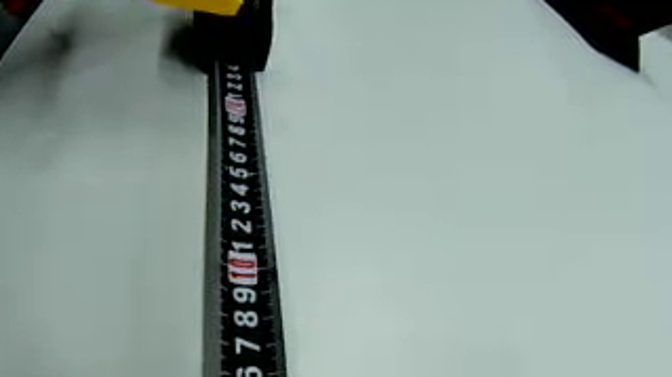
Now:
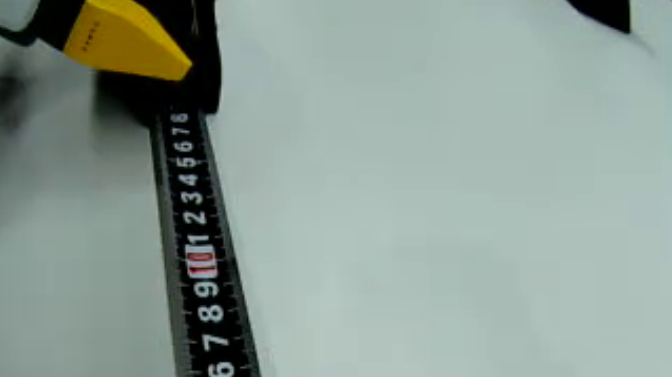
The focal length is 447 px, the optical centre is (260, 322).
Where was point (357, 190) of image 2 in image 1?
[372, 151]
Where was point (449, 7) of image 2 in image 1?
[475, 33]
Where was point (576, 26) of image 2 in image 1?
[592, 63]
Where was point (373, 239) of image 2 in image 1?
[382, 186]
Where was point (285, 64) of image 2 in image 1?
[325, 56]
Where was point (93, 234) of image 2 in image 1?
[146, 155]
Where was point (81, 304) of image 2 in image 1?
[126, 203]
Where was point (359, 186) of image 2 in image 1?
[374, 148]
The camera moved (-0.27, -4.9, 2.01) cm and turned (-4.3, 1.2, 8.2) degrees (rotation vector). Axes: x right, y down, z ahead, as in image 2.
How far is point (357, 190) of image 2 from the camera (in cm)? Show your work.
In image 1: (372, 151)
Lens distortion: too large to triangulate
Depth ~ 16.8 cm
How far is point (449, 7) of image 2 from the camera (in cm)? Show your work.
In image 1: (475, 33)
Lens distortion: too large to triangulate
Depth ~ 22.2 cm
